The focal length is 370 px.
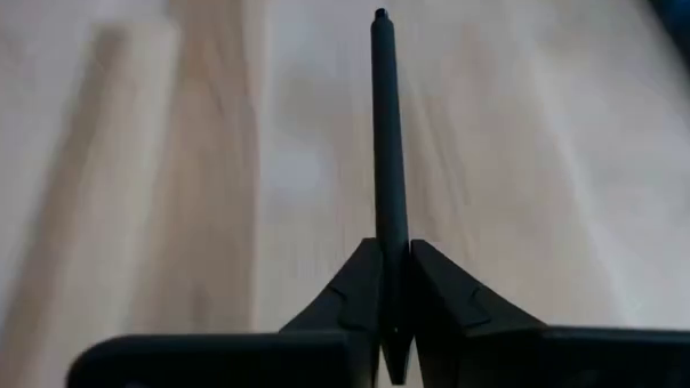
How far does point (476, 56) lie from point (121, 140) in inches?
6.49

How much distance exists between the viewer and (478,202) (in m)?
0.14

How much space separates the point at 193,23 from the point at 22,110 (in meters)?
0.08

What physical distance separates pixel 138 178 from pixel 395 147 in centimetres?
10.8

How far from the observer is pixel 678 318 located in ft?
0.41

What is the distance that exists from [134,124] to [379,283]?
0.14 metres

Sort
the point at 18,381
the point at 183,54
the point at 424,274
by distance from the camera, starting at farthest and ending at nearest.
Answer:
1. the point at 183,54
2. the point at 18,381
3. the point at 424,274

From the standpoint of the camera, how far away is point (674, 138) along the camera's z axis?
0.513 feet

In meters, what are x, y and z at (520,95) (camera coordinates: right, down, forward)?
(0.081, -0.045, 0.167)

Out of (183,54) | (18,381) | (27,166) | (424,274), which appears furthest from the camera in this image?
(183,54)

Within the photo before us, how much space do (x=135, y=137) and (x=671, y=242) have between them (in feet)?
0.72

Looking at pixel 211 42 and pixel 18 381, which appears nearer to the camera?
pixel 18 381

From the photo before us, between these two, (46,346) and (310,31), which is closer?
(46,346)

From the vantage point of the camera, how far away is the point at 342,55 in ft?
0.58

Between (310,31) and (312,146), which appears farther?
(310,31)

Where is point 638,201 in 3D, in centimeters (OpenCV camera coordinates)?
(11.8, 0.3, 14.4)

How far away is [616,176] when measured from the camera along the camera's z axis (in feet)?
0.49

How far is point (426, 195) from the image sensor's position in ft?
0.48

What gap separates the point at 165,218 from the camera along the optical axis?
143 mm

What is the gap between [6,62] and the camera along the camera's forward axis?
6.93 inches

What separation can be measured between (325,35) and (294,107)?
4.6 centimetres

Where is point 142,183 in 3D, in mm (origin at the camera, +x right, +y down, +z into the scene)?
(-80, -4, 149)

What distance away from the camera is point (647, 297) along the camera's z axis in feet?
0.42
